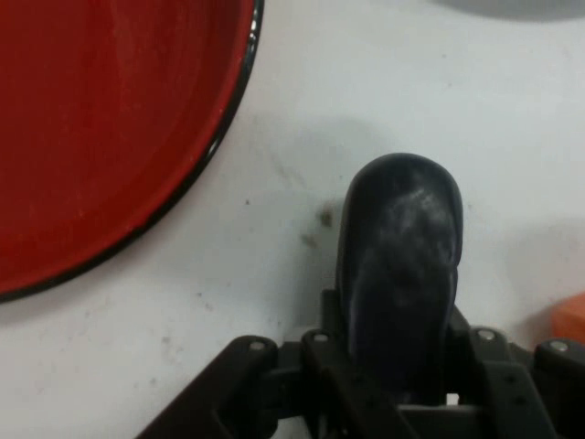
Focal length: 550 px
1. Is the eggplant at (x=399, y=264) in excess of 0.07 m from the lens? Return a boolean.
True
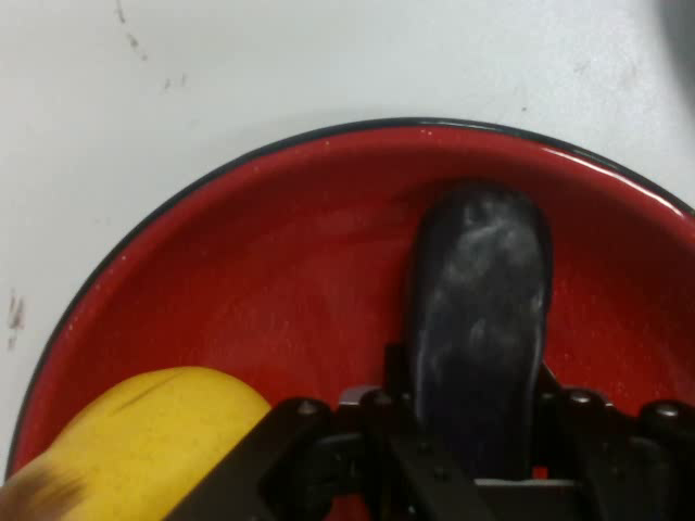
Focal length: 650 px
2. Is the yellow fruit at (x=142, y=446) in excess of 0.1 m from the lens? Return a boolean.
True
